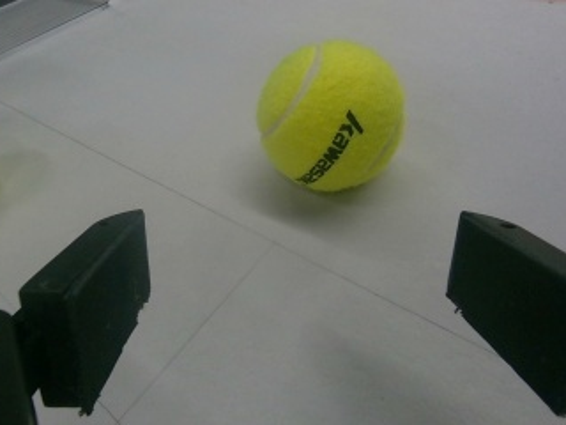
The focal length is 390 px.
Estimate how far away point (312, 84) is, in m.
0.153
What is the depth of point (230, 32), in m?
0.350
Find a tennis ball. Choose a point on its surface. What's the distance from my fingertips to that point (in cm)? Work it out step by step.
Where the fingertips would meet: pixel (293, 234), depth: about 11.2 cm
Tennis ball: pixel (329, 117), depth: about 15.3 cm
Forward = object depth - fingertip depth = 15.3 - 11.2 = 4.1 cm
Right of the fingertips: about 1.8 cm
Down from the fingertips: about -4.4 cm
Total distance = sqrt(forward^2 + right^2 + down^2) = sqrt(4.1^2 + 1.8^2 + (-4.4)^2) = 6.3 cm
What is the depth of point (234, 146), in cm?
23.3
